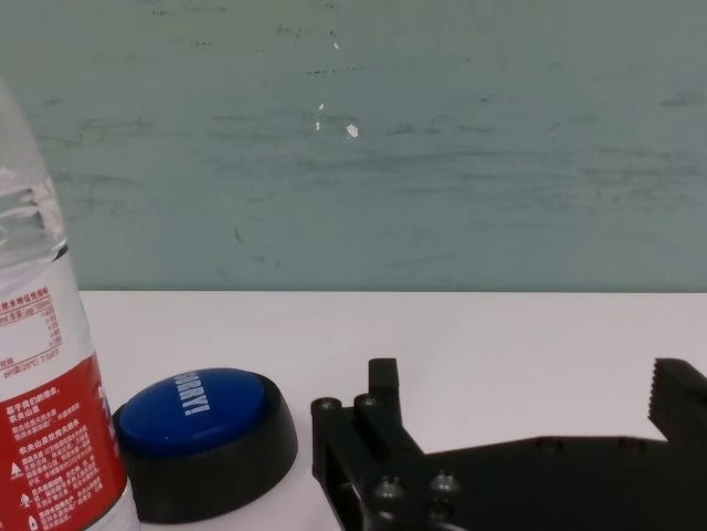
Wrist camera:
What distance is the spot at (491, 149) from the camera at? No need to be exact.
46 centimetres.
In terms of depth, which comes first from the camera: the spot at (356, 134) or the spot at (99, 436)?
The spot at (99, 436).
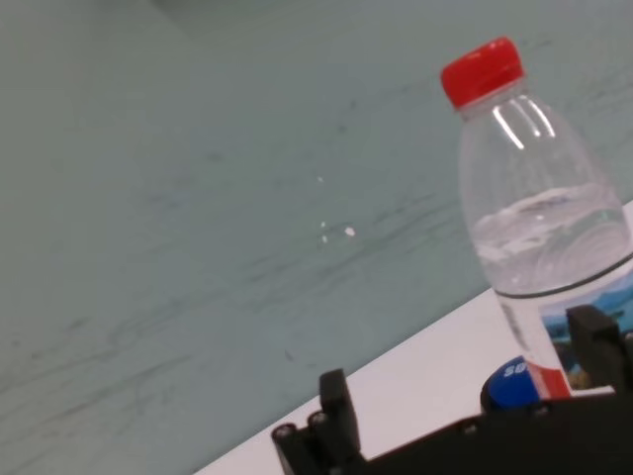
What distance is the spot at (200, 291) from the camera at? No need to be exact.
52 centimetres.
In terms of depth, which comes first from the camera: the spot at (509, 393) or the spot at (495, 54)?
The spot at (495, 54).
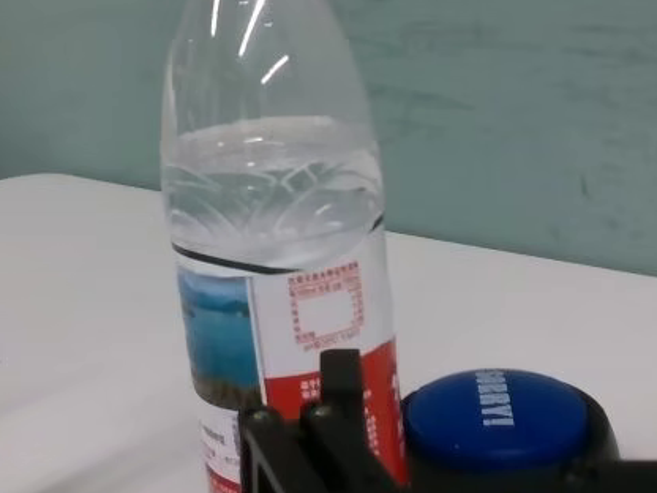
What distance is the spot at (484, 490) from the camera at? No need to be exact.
12 centimetres.
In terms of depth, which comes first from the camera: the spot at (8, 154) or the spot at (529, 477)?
The spot at (529, 477).
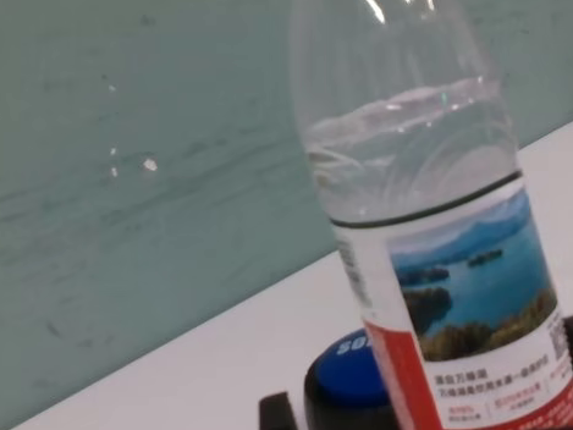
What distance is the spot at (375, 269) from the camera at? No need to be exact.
22 centimetres.
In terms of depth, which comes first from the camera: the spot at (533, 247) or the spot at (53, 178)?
The spot at (533, 247).
